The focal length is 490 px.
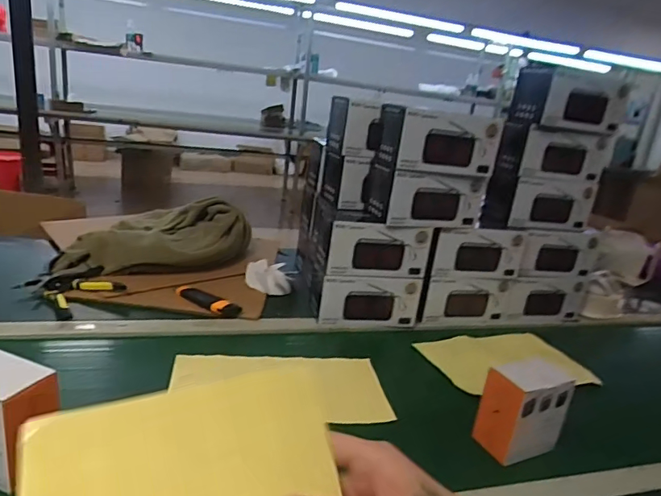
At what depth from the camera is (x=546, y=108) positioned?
954 mm

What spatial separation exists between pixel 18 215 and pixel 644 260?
6.869ft

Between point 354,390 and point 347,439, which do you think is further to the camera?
point 354,390

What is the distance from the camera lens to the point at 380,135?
92.8 cm

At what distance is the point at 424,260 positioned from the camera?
0.95 metres

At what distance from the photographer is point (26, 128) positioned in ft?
8.17

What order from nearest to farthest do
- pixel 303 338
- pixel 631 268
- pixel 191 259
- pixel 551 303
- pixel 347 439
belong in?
pixel 347 439 → pixel 303 338 → pixel 191 259 → pixel 551 303 → pixel 631 268

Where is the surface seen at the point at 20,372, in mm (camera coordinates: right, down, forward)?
(-324, 130, 516)

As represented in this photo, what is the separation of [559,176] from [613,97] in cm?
18.1

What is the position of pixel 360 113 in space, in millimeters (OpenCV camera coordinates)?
(57, -253, 926)

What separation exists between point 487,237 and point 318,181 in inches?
14.54

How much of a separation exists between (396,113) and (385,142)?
6.6cm

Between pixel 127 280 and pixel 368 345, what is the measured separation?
49.8cm

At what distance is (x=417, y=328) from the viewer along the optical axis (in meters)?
1.00

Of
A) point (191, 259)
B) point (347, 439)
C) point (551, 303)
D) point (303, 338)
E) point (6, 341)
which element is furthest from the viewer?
point (551, 303)

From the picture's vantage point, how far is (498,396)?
2.114 feet

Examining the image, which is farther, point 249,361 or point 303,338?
point 303,338

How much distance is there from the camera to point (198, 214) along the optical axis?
114.4 cm

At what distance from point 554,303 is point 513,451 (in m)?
0.59

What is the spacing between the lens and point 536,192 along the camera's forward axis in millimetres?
1004

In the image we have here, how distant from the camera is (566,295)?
3.701 feet

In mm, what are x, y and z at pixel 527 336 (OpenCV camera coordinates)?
(391, 177, 979)

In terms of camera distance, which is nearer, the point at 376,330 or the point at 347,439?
the point at 347,439
